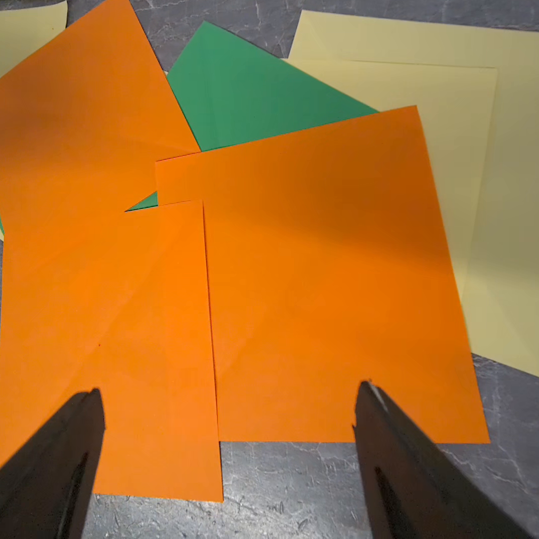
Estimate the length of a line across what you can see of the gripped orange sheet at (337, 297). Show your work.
True size: about 15.6 cm
Endpoints: (212, 325), (452, 273)
Size in pixels = sqrt((452 - 212)^2 + (325 - 273)^2) = 246 px
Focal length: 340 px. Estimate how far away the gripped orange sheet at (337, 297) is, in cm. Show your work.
Distance = focal length * true size / size in pixels = 340 * 15.6 / 246 = 21.6 cm
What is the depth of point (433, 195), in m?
0.21
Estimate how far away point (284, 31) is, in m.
0.26
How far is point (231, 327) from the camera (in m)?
0.24
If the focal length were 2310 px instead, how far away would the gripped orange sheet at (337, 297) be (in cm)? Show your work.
Distance = focal length * true size / size in pixels = 2310 * 15.6 / 246 = 146.5 cm
